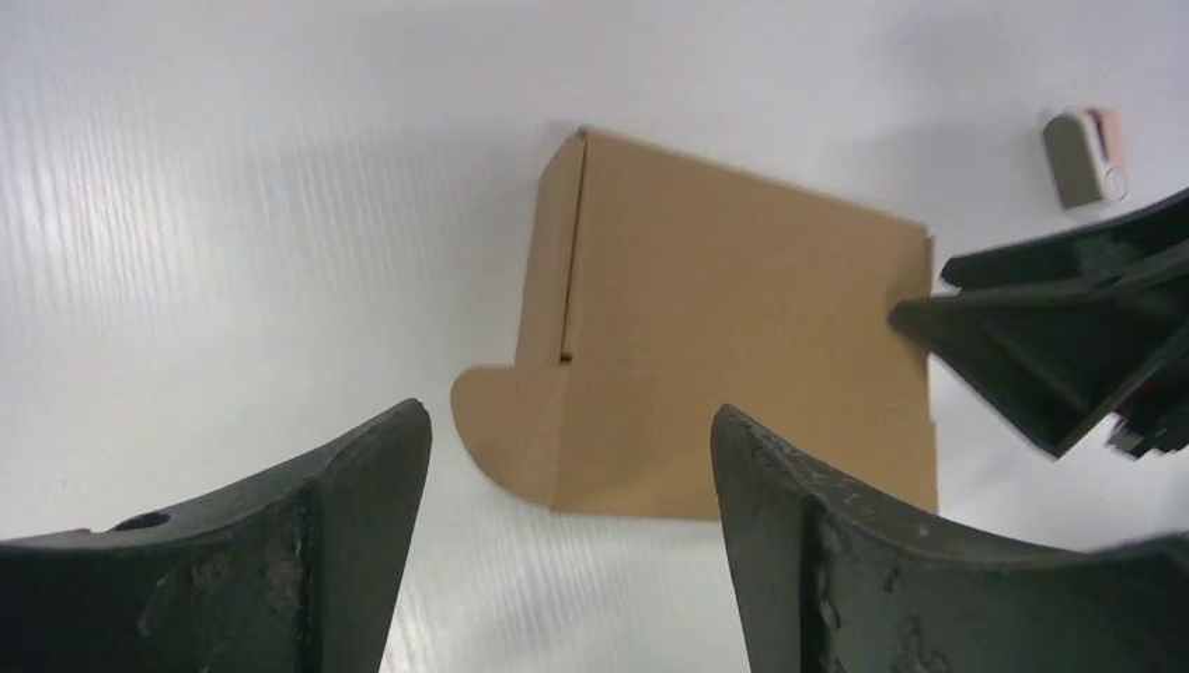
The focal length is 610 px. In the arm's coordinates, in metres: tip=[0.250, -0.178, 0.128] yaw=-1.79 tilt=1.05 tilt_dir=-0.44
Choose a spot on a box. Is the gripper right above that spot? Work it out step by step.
Box: at (715, 281)
Spot straight below the gripper: (484, 410)
Offset right in the picture ≈ 0.076 m
Offset up in the picture ≈ 0.051 m
Picture right, in the arm's axes = (cos(yaw), sin(yaw)) = (cos(-1.79), sin(-1.79)) = (-0.217, -0.976)
Picture up, in the arm's axes = (-sin(yaw), cos(yaw)) = (0.976, -0.217)
Move = offset right · picture right + offset up · picture up = 0.076 · (-0.217, -0.976) + 0.051 · (0.976, -0.217) = (0.033, -0.085) m
Target = tip + move = (0.250, -0.178) + (0.033, -0.085) = (0.283, -0.263) m
Distance to move = √(0.033² + (-0.085)²) = 0.091 m
Lined up (within 0.02 m)? 0.091 ≥ 0.02, so no
